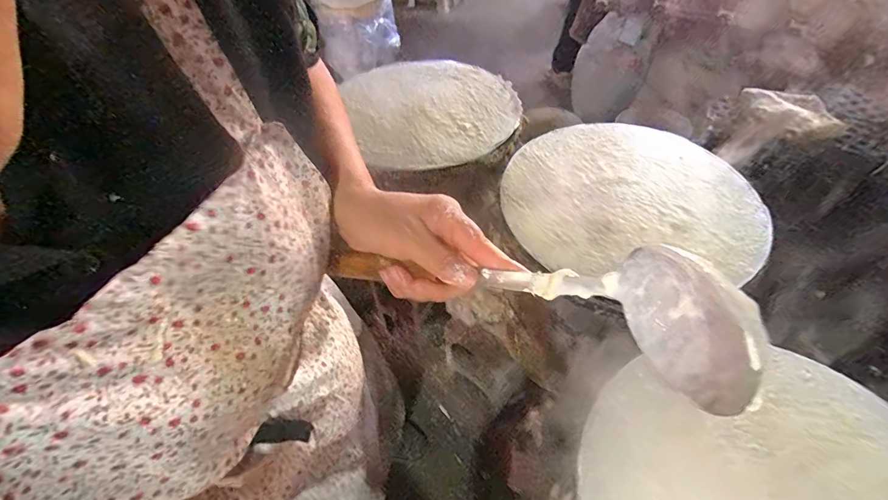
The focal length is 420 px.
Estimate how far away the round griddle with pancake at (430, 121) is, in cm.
84.7
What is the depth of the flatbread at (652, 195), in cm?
67.9
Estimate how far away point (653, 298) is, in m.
0.26
